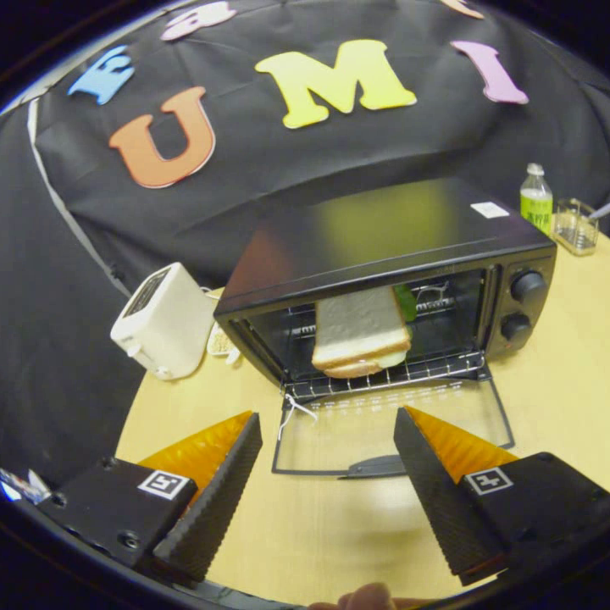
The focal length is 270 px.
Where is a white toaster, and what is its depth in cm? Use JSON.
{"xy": [163, 323], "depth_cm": 41.6}
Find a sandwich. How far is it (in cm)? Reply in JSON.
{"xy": [363, 335], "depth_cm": 27.0}
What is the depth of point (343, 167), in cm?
57.6
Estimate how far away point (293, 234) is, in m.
0.315
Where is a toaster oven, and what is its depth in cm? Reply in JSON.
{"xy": [427, 238], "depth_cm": 23.0}
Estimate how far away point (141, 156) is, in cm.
47.3
